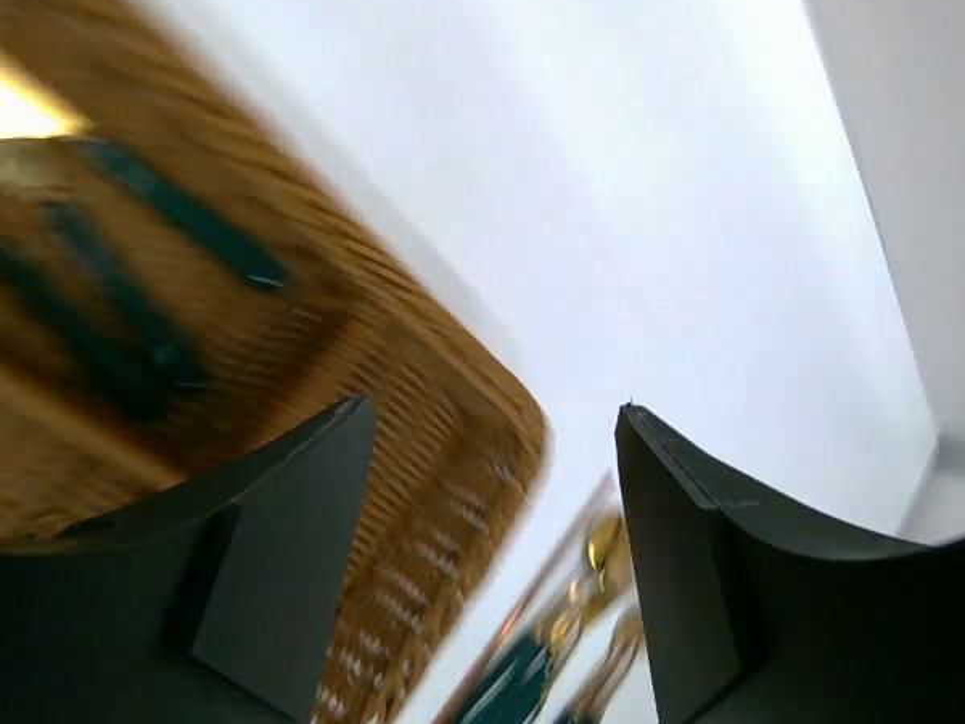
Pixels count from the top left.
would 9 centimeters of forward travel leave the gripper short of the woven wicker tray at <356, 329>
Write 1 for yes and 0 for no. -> 0
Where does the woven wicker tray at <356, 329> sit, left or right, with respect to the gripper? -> Hmm, left.
